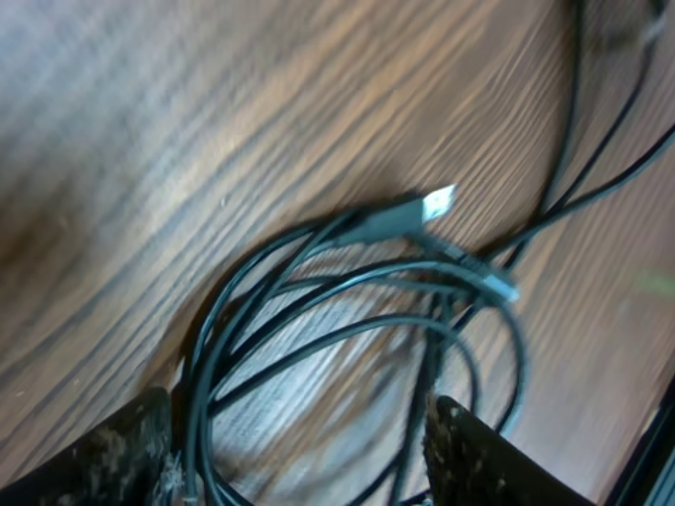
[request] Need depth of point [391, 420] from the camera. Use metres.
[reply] ~0.204 metres
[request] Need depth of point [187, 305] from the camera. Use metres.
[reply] ~0.145 metres
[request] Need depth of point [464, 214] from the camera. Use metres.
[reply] ~0.207 metres
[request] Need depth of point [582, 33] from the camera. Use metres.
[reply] ~0.229 metres
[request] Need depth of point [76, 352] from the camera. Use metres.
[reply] ~0.129 metres
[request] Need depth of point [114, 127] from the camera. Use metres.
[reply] ~0.125 metres
